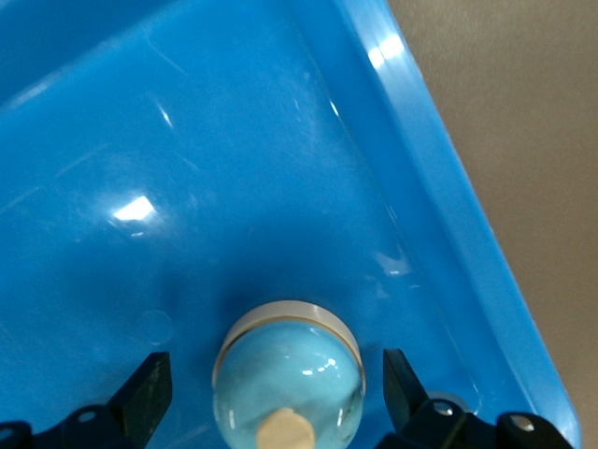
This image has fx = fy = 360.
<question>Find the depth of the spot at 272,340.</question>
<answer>about 13.2 cm</answer>
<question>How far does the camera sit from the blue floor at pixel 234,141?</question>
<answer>about 14.4 cm</answer>
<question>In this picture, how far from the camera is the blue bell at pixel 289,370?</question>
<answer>about 12.5 cm</answer>
